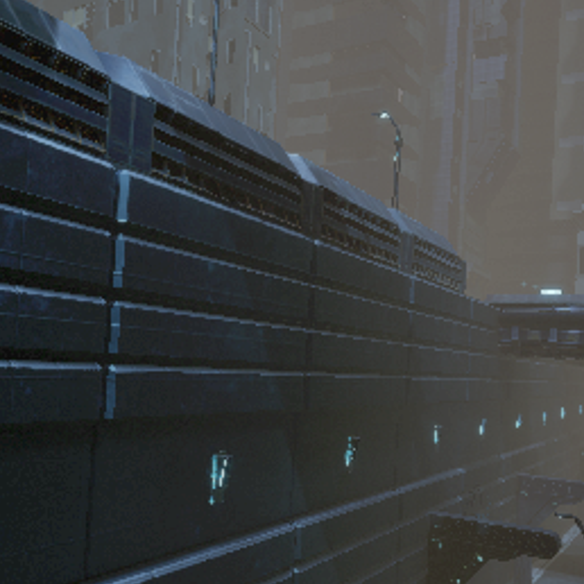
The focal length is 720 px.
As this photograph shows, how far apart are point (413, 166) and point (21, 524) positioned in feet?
194

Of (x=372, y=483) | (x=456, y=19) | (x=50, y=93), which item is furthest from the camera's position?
(x=456, y=19)

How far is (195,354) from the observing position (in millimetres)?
11765

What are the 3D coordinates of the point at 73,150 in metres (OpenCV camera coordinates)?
(-2.93, -1.85, 9.53)

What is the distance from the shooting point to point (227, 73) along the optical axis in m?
39.2

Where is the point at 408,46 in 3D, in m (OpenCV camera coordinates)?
(9.40, -20.29, 63.23)

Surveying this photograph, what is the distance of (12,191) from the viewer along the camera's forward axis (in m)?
8.57

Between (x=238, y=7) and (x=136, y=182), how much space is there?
31789mm

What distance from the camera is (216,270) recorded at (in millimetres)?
12286

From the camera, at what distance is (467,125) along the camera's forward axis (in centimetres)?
6726

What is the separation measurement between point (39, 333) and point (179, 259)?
3.07 metres

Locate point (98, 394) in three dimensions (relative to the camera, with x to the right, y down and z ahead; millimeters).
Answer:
(-2712, 1449, 9770)

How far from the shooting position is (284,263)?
1432 centimetres

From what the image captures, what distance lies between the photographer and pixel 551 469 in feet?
131

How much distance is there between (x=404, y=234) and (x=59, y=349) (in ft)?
45.3

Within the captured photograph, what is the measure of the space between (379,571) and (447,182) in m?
50.1

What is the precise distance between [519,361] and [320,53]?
37.8 metres

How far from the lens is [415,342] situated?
70.8ft

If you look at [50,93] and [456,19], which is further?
[456,19]

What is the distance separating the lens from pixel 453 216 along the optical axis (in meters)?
64.9

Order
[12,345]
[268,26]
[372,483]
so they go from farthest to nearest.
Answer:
[268,26], [372,483], [12,345]

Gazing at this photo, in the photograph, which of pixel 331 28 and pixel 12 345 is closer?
pixel 12 345

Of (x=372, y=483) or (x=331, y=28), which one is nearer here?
(x=372, y=483)
